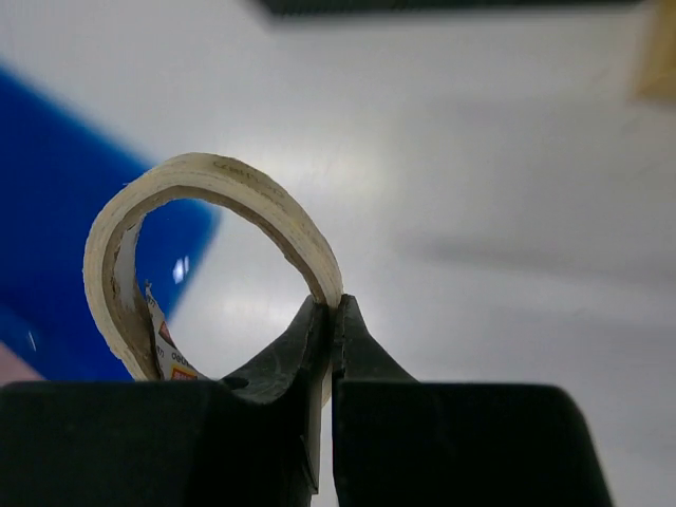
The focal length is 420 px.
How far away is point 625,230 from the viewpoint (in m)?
0.255

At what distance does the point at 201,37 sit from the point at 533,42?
23.5cm

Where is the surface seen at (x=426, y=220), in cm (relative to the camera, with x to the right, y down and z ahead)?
(5.4, -2.1, 28.4)

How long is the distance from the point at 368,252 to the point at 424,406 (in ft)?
0.868

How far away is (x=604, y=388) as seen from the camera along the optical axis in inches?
10.50

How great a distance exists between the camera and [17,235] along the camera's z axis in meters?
0.374

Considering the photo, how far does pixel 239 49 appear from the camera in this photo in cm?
30.5

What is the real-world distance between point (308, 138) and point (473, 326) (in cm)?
17.5

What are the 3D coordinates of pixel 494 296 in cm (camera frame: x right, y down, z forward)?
(9.9, 3.0, 27.8)

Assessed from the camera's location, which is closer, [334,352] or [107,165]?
[334,352]

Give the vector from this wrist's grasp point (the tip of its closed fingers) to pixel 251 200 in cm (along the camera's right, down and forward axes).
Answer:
(-2.0, -3.2, -3.6)

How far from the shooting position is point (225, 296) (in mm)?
329

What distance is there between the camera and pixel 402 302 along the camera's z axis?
0.964 feet

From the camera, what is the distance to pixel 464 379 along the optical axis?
0.947ft

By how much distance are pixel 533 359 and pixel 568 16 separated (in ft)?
0.711

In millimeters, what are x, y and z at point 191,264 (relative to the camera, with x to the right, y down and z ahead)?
(-124, 11, 333)

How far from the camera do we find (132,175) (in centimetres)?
33.7

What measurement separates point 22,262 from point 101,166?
4.97 inches

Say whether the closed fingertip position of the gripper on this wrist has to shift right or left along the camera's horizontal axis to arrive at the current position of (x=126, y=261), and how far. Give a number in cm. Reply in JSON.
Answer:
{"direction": "left", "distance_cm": 6.6}

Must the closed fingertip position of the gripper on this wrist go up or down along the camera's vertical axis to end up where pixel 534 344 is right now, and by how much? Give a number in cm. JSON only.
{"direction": "down", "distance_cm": 4.4}

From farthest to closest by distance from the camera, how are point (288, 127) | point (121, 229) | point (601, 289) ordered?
point (288, 127) > point (601, 289) > point (121, 229)

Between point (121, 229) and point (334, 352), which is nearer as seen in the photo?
point (334, 352)

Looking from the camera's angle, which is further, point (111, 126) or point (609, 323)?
point (111, 126)

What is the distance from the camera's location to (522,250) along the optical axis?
27.1 centimetres

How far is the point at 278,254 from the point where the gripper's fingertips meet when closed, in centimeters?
17.2

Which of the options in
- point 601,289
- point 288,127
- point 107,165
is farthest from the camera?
point 107,165

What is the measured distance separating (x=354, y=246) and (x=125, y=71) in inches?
9.23
